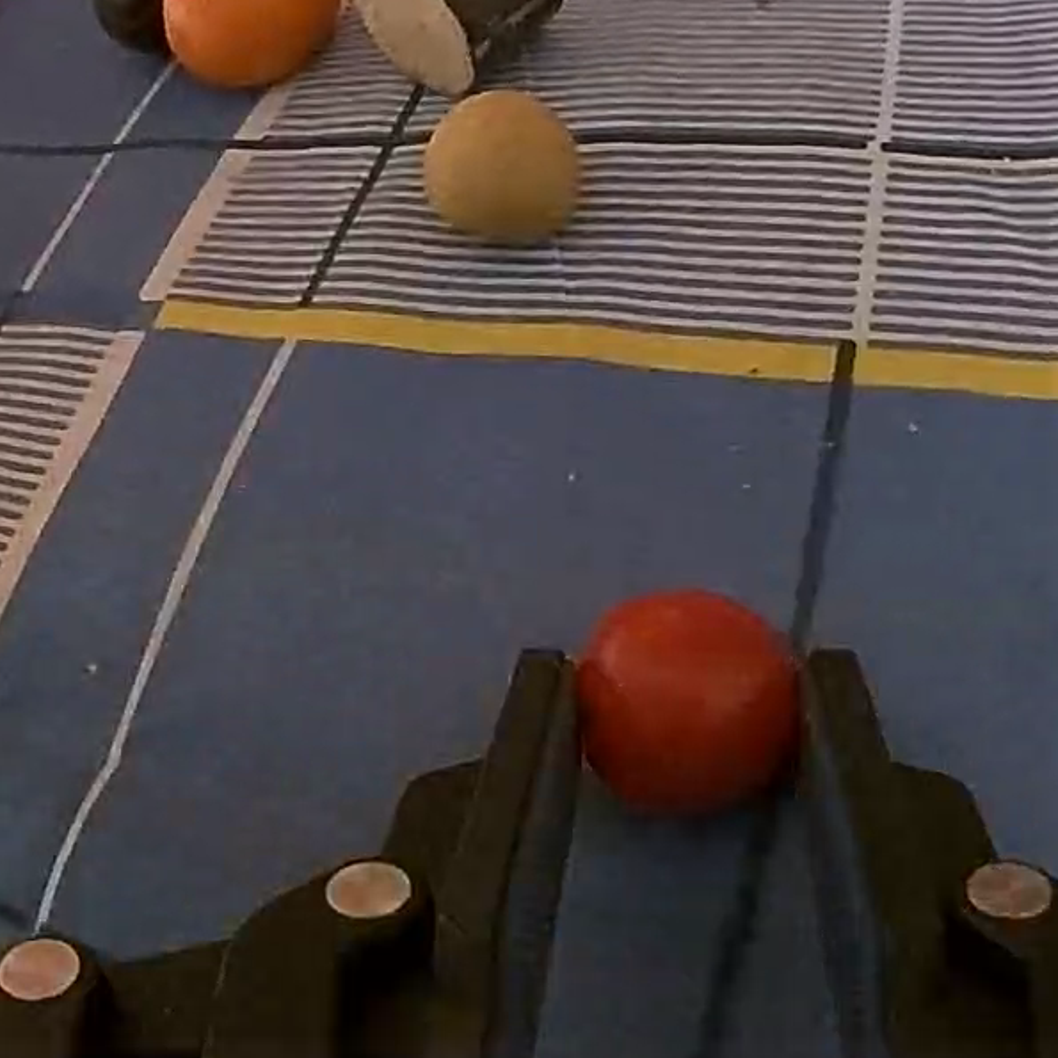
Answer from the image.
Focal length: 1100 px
Query: Would sliding the tan round fruit at [502, 160] rightward in the image start closing the horizontal gap to the small red fruit at [687, 696]?
Result: yes
Query: To shrink the gap between the tan round fruit at [502, 160] and the small red fruit at [687, 696], which way in the picture should the tan round fruit at [502, 160] be slid, right or left?
Result: right
Query: Cutting a taut straight cable from the camera to each object, which object, the small red fruit at [687, 696] or the tan round fruit at [502, 160], gets the shorter cable?
Result: the small red fruit
Query: Ranked by vertical place in the image, with rank 1 nearest the top edge, which of the tan round fruit at [502, 160] or the small red fruit at [687, 696] has the lower-numbered rank?
Result: the tan round fruit
